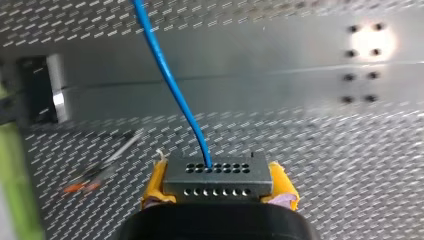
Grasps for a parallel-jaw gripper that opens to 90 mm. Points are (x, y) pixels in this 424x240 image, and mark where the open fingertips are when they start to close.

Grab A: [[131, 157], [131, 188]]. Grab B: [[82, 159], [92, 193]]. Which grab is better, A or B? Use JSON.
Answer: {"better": "B", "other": "misses"}

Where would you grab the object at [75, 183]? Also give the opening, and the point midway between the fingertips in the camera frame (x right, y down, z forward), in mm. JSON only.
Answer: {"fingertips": [[88, 153], [99, 196]], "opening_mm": 52, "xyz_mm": [-131, 52, 332]}

